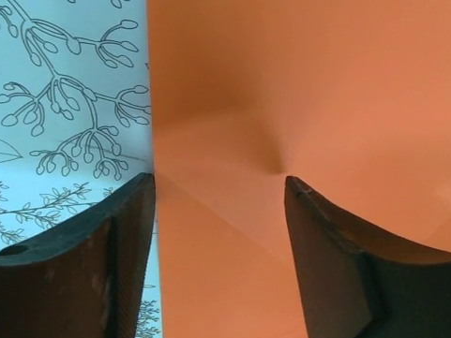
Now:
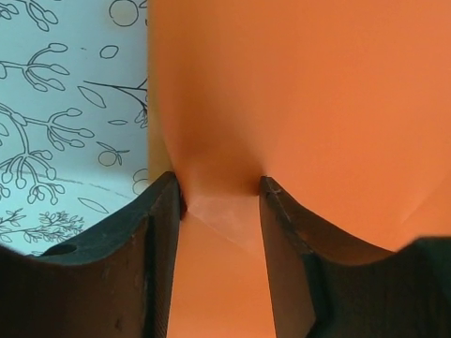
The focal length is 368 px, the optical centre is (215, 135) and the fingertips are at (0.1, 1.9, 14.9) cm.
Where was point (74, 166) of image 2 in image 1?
[138, 143]
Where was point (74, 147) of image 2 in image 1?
[139, 124]
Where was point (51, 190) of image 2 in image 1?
[115, 166]
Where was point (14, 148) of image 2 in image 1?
[84, 123]
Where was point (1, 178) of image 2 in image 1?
[71, 151]
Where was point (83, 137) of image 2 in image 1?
[148, 114]
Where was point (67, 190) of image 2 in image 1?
[131, 167]
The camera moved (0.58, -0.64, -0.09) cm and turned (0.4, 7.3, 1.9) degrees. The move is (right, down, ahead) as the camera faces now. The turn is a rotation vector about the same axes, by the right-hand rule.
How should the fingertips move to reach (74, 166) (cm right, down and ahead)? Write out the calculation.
Same point in image 1: (138, 143)
Lens distortion: small
Without the rotation = (138, 143) rotated by (-0.4, -7.3, -1.9) degrees = (88, 149)
Disparity in y = 149 - 166 = -17 px
Pixels from centre = 149 - 135 = 14 px
Depth = (focal length × move down - pixels from centre × move ahead) / disparity = (368 × (-0.64) - 14 × (-0.09)) / (-17) = (-235.52 - (-1.26)) / (-17) = -234.26 / (-17) = 13.8 cm
Right of the camera = (x - centre x) × depth / focal length = (74 - 215) × 13.8 / 368 = -5.3 cm
Down from the camera = (y - centre y) × depth / focal length = (166 - 135) × 13.8 / 368 = 1.2 cm
Offset = (right, down, depth) - fingertips = (-5.3, 1.2, 13.8) - (0.1, 1.9, 14.9) = (-5.4, -0.7, -1.1) cm
If I closed now, would that point be between the fingertips? no
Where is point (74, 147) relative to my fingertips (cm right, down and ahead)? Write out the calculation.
Same point in image 1: (139, 124)
Lens distortion: small
Without the rotation = (139, 124) rotated by (-0.4, -7.3, -1.9) degrees = (88, 130)
Disparity in y = 130 - 147 = -17 px
Pixels from centre = 130 - 135 = -5 px
Depth = (focal length × move down - pixels from centre × move ahead) / disparity = (368 × (-0.64) - (-5) × (-0.09)) / (-17) = (-235.52 - 0.45) / (-17) = -235.97 / (-17) = 13.9 cm
Right of the camera = (x - centre x) × depth / focal length = (74 - 215) × 13.9 / 368 = -5.3 cm
Down from the camera = (y - centre y) × depth / focal length = (147 - 135) × 13.9 / 368 = 0.5 cm
Offset = (right, down, depth) - fingertips = (-5.3, 0.5, 13.9) - (0.1, 1.9, 14.9) = (-5.4, -1.4, -1.0) cm
If I closed now, would that point be between the fingertips? no
